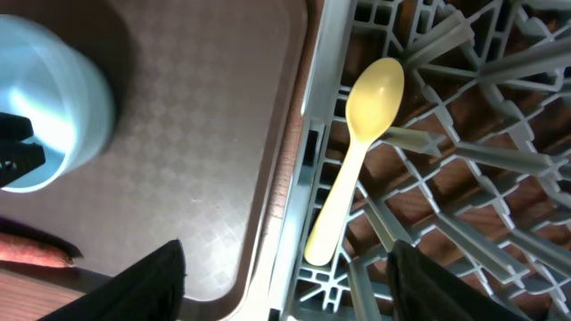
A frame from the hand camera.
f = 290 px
Operator: Quick one: depth of the spot at (397,244) in inches? Just the number.
Robot: 3.5
Operator: how far is it the spot at (397,244) to the spot at (470,261)
Give it in inches. Just the number.
Robot: 6.4
Operator: Please tell me whether the spot at (269,127) or the spot at (519,65) is farther from the camera.
Robot: spot at (269,127)
Operator: Tell which is farther away: the spot at (173,216) or the spot at (470,261).
Robot: spot at (173,216)
Operator: How far away does the spot at (157,167) sit from the point where this was shot in inches? Just the number.
Robot: 9.6
